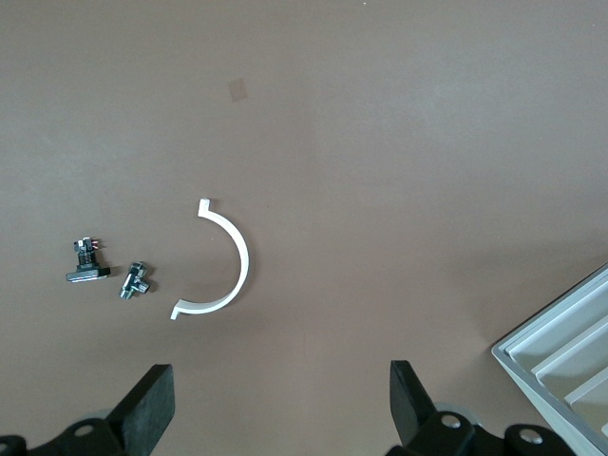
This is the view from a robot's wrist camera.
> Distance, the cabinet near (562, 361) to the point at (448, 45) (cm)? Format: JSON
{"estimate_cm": 46.8}
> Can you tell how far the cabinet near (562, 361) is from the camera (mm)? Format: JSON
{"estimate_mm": 499}
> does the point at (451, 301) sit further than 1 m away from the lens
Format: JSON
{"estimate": false}
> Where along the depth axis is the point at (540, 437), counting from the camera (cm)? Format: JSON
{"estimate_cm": 9.3}
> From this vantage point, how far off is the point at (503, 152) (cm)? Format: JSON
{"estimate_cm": 54.4}
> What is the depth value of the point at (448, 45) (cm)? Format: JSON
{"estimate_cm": 52.2}
